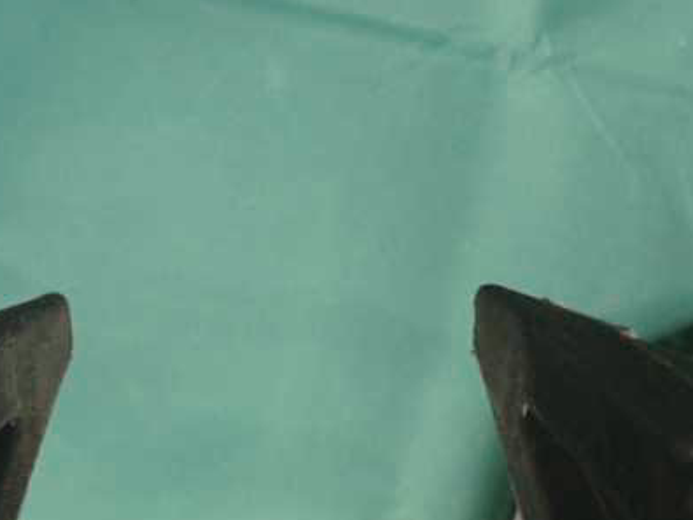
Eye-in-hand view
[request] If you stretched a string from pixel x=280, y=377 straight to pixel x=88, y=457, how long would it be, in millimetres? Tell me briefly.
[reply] About 72 mm.
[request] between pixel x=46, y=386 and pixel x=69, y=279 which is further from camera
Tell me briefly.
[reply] Pixel x=69, y=279, by depth.
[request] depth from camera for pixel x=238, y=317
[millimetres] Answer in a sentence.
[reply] The camera is 362 mm from pixel x=238, y=317.
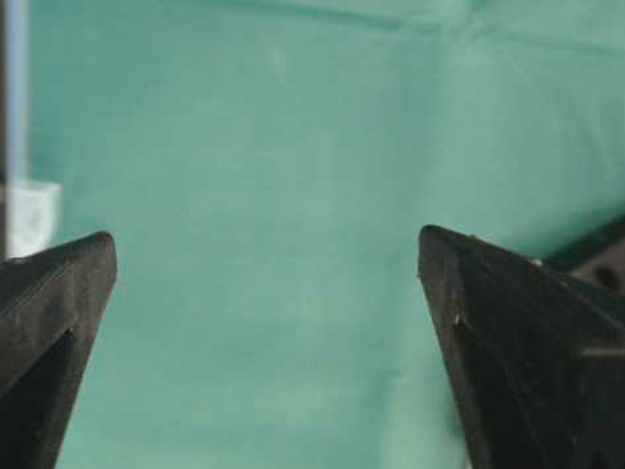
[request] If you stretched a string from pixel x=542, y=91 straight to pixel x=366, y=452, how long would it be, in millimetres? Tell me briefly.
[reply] About 182 mm.
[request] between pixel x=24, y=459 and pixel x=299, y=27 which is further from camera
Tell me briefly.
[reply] Pixel x=299, y=27, by depth.
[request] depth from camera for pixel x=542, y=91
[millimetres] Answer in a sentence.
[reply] The camera is 343 mm from pixel x=542, y=91.
